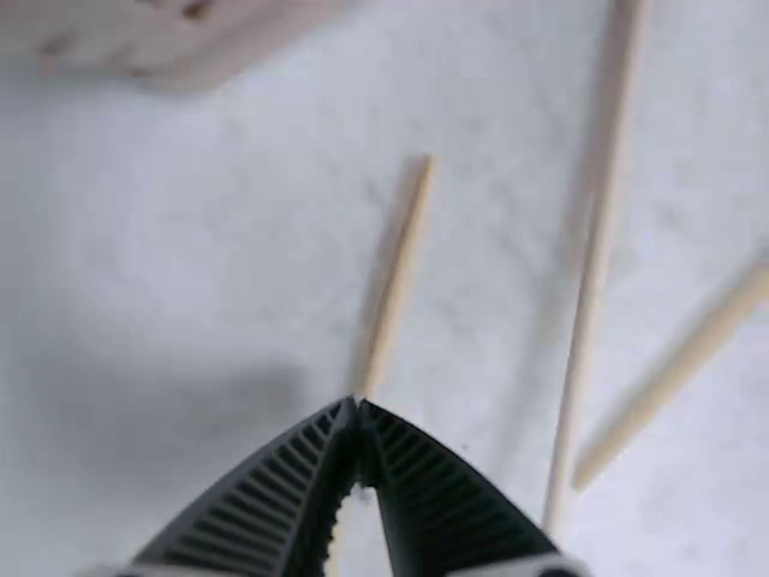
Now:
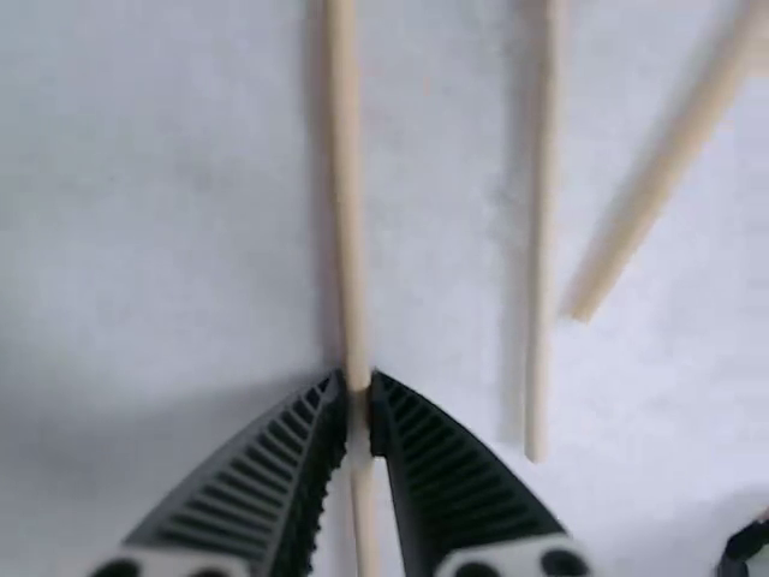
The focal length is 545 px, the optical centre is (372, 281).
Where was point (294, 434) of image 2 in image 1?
on the gripper
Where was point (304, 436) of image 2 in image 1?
on the gripper
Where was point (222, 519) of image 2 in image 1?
on the gripper
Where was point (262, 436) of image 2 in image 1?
on the gripper
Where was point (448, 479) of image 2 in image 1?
on the gripper
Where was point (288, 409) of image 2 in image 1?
on the gripper
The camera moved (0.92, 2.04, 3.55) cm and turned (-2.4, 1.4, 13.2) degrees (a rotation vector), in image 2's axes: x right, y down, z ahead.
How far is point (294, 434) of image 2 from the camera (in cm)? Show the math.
Same point in image 1: it moves with the camera, so can't triangulate
Depth by eye ≈ 10.7 cm
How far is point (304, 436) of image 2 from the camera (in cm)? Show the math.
Same point in image 1: it moves with the camera, so can't triangulate
Depth by eye ≈ 10.6 cm
